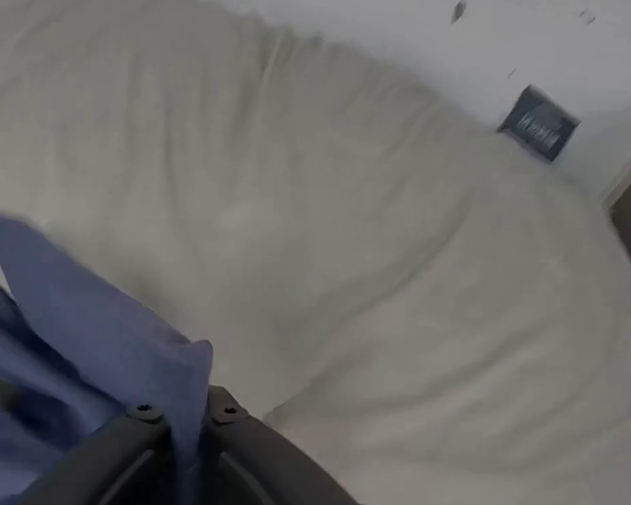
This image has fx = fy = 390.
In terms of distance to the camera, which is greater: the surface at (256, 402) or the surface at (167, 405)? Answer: surface at (256, 402)
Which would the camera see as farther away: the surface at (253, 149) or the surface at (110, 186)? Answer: surface at (253, 149)
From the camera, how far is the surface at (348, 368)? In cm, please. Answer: 29.8
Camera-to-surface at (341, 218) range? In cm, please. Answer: 39.7
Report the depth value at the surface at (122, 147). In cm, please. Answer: 33.6
